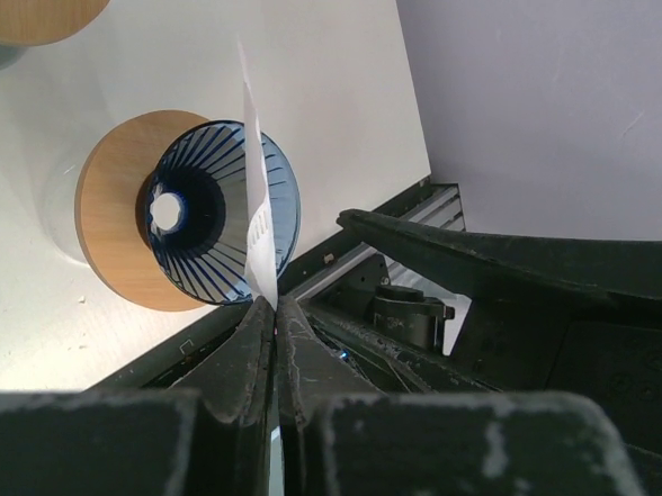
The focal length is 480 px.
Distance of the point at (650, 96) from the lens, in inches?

It's 22.8in away.

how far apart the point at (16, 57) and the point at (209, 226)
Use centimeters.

Around 20.2cm.

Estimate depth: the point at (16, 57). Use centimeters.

Close to 33.1cm.

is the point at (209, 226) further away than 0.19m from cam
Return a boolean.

True

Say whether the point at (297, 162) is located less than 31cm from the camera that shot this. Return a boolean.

False

